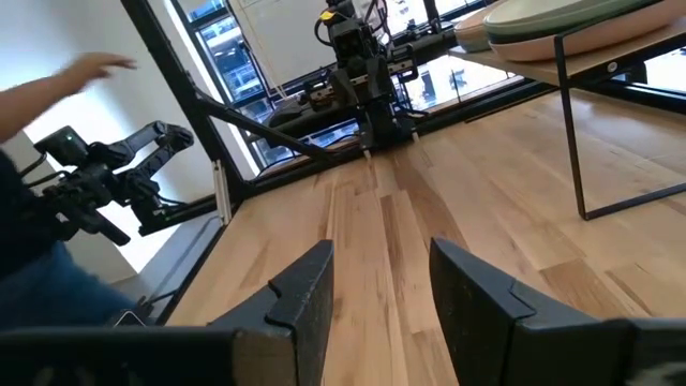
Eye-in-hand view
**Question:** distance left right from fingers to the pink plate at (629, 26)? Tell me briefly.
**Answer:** Something like 8.4 inches right.

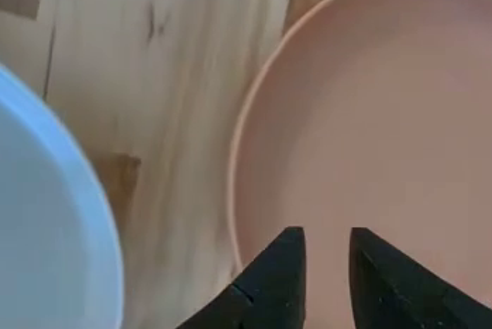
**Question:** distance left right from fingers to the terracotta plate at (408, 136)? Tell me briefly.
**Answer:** Something like 1.8 inches right.

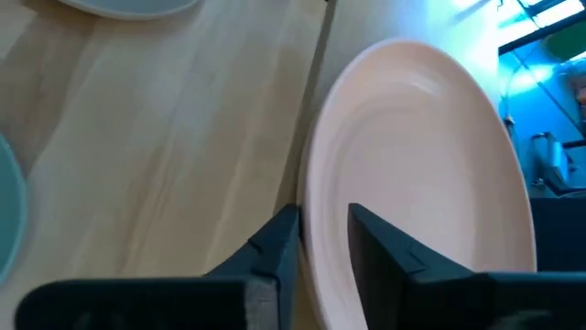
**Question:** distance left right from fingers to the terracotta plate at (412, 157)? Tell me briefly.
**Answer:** Something like 2.4 inches right.

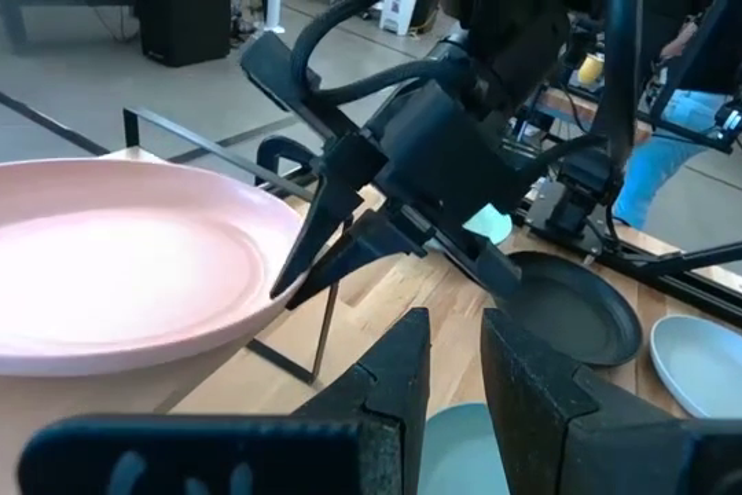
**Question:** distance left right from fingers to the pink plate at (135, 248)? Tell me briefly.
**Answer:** Something like 6.9 inches left.

